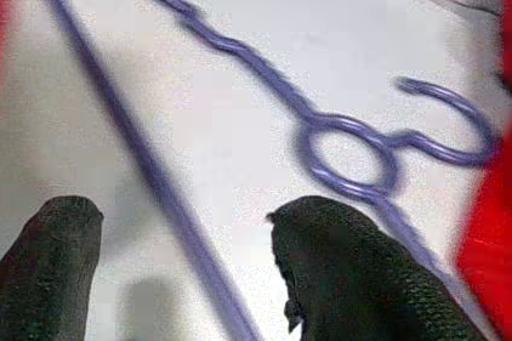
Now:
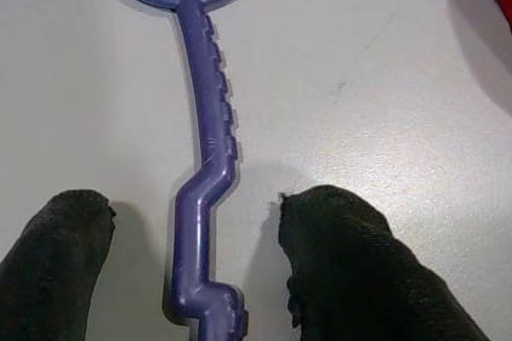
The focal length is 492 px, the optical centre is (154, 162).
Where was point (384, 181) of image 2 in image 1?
out of view
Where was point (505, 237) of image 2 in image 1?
out of view
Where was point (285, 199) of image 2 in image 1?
on the gripper
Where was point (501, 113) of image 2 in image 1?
out of view
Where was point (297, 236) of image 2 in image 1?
on the gripper
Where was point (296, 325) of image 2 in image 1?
on the gripper
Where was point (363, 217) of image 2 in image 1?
on the gripper
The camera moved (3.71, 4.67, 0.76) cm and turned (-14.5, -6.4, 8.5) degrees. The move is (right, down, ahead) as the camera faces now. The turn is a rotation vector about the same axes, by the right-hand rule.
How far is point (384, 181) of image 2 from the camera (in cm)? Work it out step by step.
Same point in image 1: out of view, so can't triangulate
Depth by eye ≈ 11.6 cm
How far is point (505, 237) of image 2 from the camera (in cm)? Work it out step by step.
Same point in image 1: out of view, so can't triangulate
Depth by eye ≈ 11.0 cm
